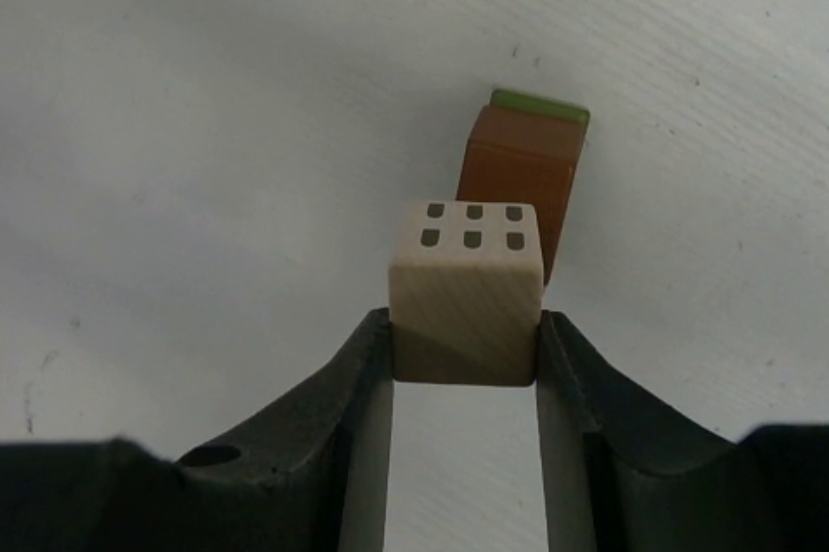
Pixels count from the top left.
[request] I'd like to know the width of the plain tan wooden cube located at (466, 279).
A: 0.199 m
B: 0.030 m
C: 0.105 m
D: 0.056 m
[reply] B: 0.030 m
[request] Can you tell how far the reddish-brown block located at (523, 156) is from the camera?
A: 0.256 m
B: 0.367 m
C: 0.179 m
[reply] C: 0.179 m
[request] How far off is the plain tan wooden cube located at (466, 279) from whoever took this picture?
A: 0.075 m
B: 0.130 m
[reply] B: 0.130 m
